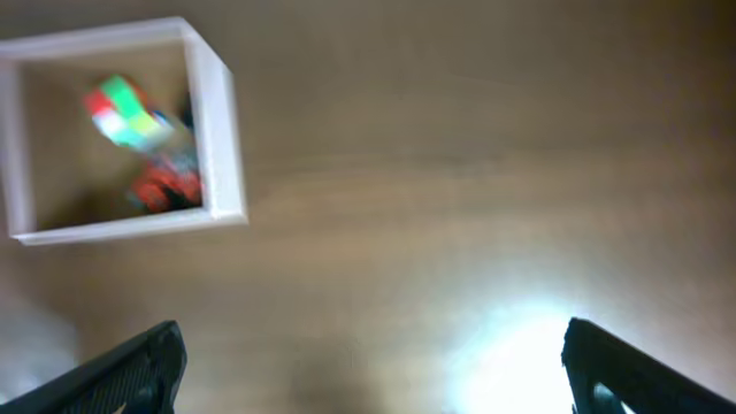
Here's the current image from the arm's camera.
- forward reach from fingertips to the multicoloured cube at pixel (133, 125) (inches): 13
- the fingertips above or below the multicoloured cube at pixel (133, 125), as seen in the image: below
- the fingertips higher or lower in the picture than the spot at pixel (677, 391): higher
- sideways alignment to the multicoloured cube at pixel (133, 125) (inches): left 10
